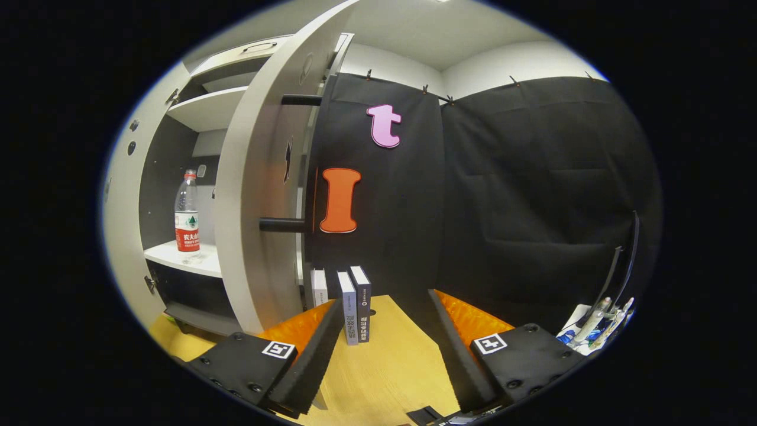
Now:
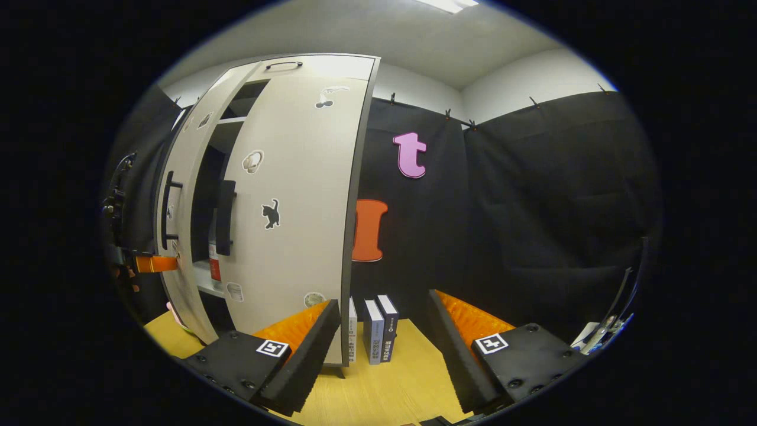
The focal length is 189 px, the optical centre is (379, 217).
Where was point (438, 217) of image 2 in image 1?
[413, 188]
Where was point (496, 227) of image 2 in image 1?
[474, 199]
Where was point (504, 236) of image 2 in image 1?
[483, 208]
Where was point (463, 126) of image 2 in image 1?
[441, 101]
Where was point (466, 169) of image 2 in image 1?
[443, 141]
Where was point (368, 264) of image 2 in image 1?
[340, 235]
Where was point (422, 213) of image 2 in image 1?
[396, 184]
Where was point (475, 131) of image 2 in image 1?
[453, 105]
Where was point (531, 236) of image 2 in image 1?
[512, 208]
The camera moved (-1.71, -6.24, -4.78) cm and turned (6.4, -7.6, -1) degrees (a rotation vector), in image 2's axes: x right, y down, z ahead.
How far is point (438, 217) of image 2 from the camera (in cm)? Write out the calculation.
Match in image 1: (413, 188)
Lens distortion: small
Without the rotation = (413, 188) rotated by (-6.4, 7.6, 1) degrees = (440, 210)
Parallax in y = 210 - 217 = -7 px, too small to triangulate
Depth ≈ 100.9 cm
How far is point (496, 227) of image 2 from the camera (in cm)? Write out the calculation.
Match in image 1: (474, 199)
Lens distortion: too large to triangulate
Depth ≈ 87.8 cm
